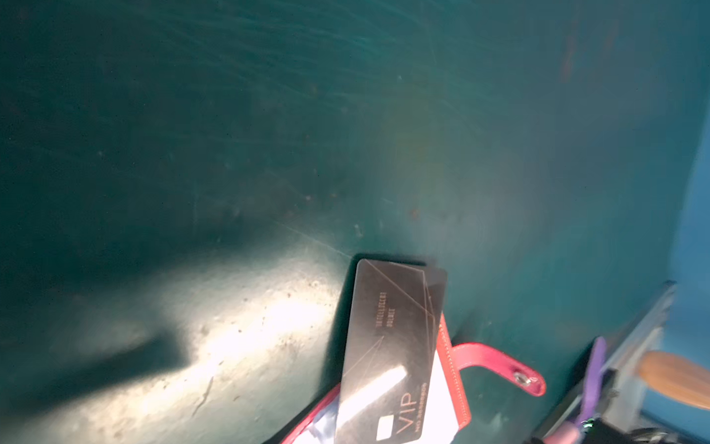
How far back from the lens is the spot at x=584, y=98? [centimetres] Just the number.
20.6
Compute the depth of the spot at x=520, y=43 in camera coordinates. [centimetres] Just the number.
16.2
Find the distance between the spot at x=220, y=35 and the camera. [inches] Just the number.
3.8
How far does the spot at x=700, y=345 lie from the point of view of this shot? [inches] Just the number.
18.0
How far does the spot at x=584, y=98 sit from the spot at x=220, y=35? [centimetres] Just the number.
21.2
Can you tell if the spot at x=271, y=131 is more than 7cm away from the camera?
Yep.
